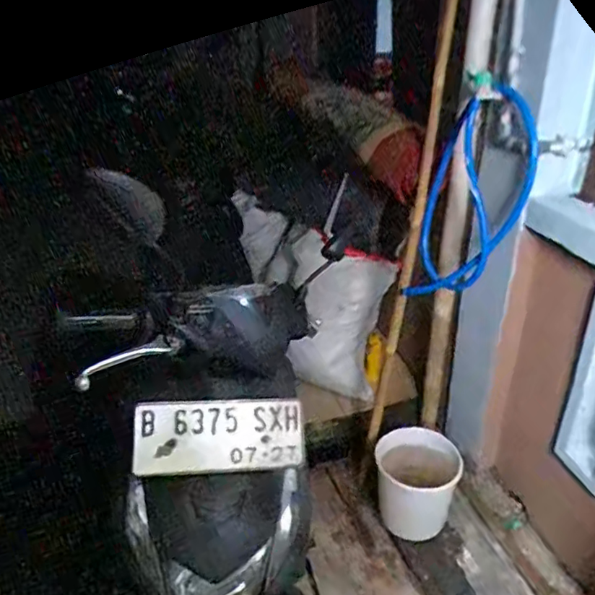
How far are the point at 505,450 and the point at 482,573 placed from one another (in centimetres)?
38.0

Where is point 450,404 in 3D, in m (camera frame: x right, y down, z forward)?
(0.555, 0.385, 2.010)

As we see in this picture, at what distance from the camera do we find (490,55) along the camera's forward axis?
4.842 ft

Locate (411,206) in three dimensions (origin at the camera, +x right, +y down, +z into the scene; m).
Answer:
(0.409, -0.329, 2.001)

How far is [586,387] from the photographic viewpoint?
1415mm

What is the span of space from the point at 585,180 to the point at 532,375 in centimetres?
62.6

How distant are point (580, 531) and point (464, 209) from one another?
104.0 centimetres

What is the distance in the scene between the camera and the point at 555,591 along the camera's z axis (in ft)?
5.396

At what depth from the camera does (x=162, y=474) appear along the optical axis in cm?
89.5

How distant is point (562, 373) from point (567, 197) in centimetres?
55.1

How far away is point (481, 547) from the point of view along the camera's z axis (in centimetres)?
172.5

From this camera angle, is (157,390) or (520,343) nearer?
(157,390)

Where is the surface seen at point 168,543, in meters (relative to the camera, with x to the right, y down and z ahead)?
(-0.212, 0.405, 0.916)

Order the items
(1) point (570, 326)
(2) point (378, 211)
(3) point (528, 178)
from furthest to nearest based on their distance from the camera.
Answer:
(2) point (378, 211), (1) point (570, 326), (3) point (528, 178)

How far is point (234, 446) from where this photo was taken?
92.3 cm

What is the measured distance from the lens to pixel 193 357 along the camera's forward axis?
0.899 m

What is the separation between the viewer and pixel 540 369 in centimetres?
169.4

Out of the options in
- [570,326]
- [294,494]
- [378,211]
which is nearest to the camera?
[294,494]

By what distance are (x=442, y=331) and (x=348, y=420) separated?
21.16 inches

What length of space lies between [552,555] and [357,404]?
0.826 meters

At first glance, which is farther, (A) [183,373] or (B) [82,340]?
(A) [183,373]

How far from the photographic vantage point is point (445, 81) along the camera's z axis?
161.3cm

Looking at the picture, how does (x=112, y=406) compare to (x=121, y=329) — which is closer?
(x=121, y=329)
